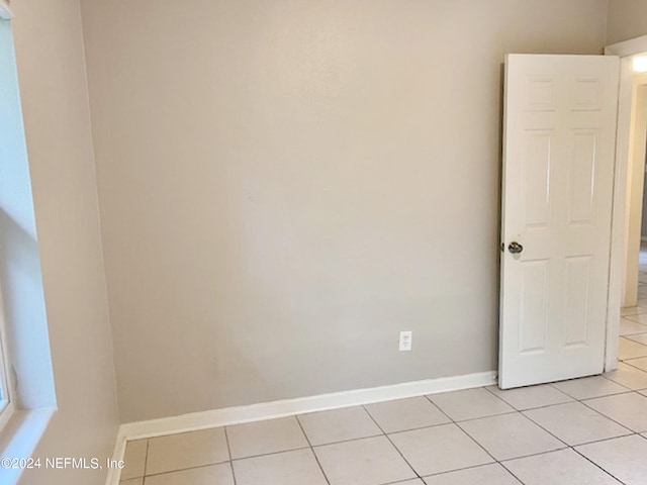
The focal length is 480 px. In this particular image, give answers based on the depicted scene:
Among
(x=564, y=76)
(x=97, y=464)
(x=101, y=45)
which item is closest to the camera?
(x=97, y=464)

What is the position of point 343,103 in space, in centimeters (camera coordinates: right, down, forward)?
(11, -76, 261)

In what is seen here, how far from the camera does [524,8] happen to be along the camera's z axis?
2.81 m

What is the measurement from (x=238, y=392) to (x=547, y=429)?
166cm

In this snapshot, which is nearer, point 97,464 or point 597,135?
point 97,464

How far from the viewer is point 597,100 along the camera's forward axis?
288cm

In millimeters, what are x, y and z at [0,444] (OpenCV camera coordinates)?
(-817, 510, 1212)

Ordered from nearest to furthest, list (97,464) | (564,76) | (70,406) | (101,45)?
(70,406)
(97,464)
(101,45)
(564,76)

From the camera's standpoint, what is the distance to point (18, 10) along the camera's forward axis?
131 cm

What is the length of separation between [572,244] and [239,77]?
222 cm

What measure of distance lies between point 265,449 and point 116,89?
1.91m

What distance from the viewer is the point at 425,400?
2881 millimetres

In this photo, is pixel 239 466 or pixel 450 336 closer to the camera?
pixel 239 466

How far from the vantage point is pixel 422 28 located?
2668 millimetres

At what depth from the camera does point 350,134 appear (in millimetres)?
2643

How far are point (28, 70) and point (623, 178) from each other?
3.18 meters

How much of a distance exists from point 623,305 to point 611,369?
172cm

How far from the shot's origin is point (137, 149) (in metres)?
2.37

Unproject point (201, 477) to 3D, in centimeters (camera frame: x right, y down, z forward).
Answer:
(-56, 108, 219)

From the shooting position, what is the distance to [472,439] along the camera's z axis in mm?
2447

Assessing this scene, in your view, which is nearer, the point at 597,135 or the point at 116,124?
the point at 116,124

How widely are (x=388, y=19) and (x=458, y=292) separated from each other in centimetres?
163

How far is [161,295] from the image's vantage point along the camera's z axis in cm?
250
